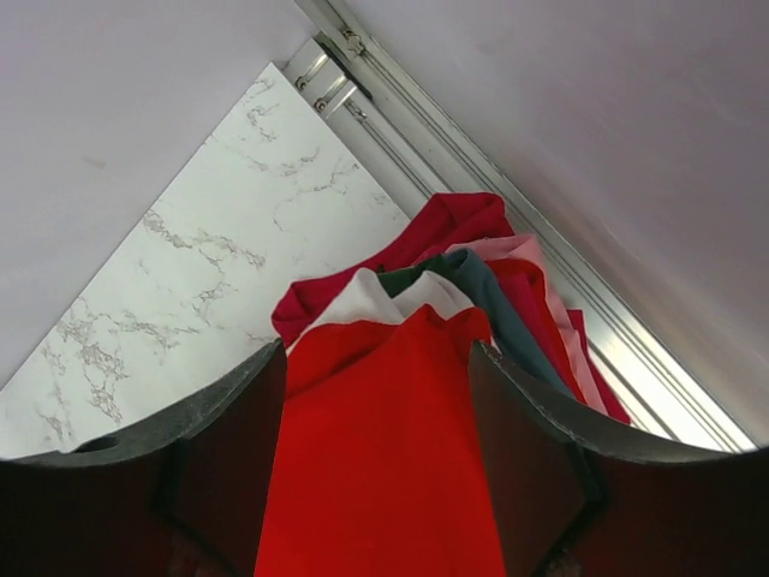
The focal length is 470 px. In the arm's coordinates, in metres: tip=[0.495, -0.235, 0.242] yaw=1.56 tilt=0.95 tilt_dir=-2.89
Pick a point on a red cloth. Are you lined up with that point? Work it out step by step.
Red cloth: at (452, 219)
Where the gripper would land if lowered straight down: (415, 345)
Error right in the image ≈ -0.020 m (measured in the arm's xy plane; from this camera angle, the point appears right of the landing spot)
Error up in the image ≈ 0.086 m
Image right, in the arm's axes = (cos(yaw), sin(yaw)) = (cos(1.56), sin(1.56)) = (0.011, 1.000)
Image up, in the arm's axes = (-sin(yaw), cos(yaw)) = (-1.000, 0.011)
Move = error right * image right + error up * image up = -0.020 * (0.011, 1.000) + 0.086 * (-1.000, 0.011) = (-0.086, -0.019) m
Goal = tip + move = (0.495, -0.235) + (-0.086, -0.019) = (0.409, -0.254) m
Distance to move = sqrt((-0.086)^2 + (-0.019)^2) = 0.088 m
Lined up (within 0.02 m)? 0.088 >= 0.02, so no
